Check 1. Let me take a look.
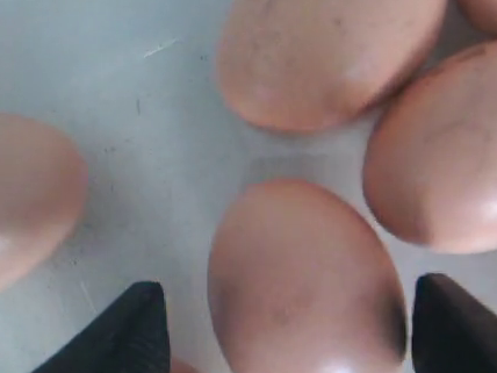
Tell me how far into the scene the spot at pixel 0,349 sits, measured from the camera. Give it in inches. approx. 7 inches
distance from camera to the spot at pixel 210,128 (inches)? approx. 6 inches
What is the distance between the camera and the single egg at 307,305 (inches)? approx. 4 inches
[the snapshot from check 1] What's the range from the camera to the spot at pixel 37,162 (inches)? approx. 5 inches
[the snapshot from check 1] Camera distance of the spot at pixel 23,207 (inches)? approx. 5 inches
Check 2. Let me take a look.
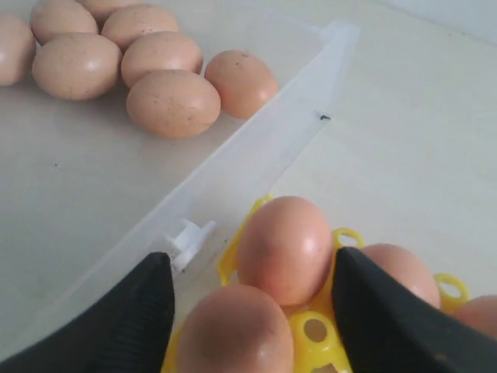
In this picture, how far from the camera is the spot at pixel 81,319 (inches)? approx. 3 inches
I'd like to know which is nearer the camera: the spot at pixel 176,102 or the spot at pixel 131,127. the spot at pixel 176,102
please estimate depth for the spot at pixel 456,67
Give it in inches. approx. 14 inches
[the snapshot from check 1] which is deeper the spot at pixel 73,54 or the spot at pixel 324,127 the spot at pixel 73,54
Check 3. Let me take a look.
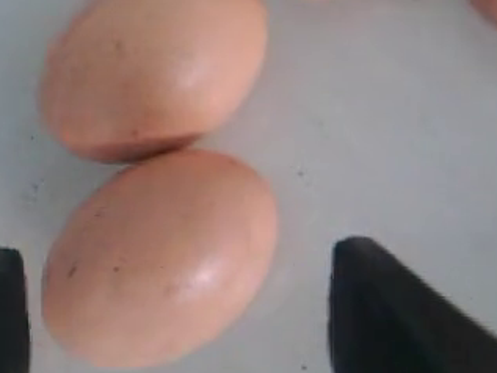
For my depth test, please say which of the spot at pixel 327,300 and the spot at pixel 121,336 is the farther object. the spot at pixel 327,300
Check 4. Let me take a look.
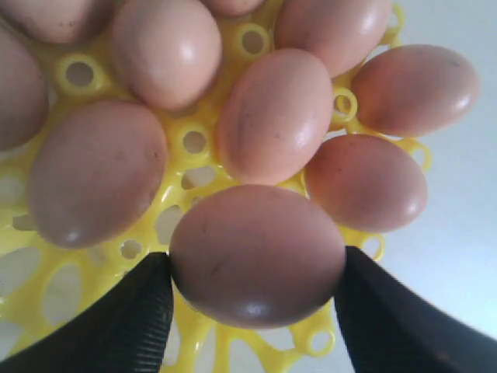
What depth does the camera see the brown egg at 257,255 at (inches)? approx. 4 inches
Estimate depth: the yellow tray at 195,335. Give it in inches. approx. 7 inches
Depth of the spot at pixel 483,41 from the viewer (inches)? approx. 10 inches
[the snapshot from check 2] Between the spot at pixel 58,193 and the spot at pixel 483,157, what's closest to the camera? the spot at pixel 58,193
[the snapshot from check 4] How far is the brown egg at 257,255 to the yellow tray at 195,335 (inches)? approx. 4 inches
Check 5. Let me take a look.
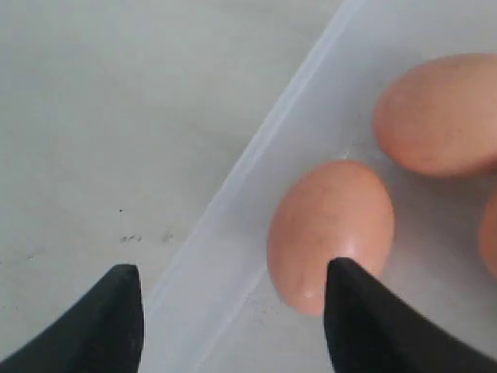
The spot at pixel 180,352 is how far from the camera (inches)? approx. 9 inches
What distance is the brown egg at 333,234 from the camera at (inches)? approx. 6 inches
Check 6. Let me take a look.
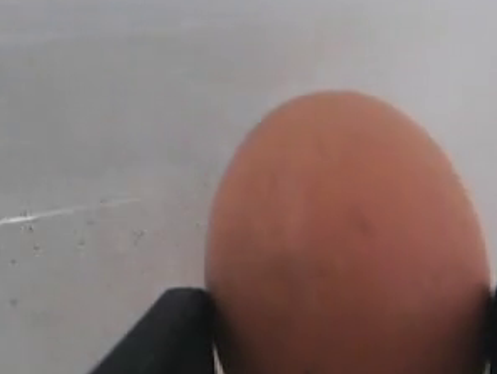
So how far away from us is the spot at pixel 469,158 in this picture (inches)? approx. 7 inches
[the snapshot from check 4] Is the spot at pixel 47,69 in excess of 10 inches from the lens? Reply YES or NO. NO
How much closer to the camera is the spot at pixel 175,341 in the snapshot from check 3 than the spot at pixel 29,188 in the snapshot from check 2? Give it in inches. 3 inches
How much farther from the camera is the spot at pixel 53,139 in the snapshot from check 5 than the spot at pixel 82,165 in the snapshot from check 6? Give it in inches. 6 inches
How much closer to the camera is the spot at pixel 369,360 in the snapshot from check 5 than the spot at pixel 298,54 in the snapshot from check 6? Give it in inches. 4 inches
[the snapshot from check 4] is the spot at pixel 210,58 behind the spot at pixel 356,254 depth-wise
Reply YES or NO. YES
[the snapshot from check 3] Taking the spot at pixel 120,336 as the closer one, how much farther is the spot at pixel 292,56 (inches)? approx. 2 inches
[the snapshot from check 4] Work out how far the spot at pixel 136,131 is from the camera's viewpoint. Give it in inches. approx. 5 inches
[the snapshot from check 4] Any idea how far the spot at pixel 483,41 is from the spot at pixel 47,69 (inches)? approx. 10 inches
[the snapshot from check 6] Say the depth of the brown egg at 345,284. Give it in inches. approx. 4 inches
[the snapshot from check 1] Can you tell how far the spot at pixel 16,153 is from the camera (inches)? approx. 5 inches
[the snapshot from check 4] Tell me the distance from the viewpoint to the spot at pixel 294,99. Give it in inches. approx. 5 inches
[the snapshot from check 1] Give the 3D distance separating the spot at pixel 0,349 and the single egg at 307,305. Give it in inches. approx. 4 inches
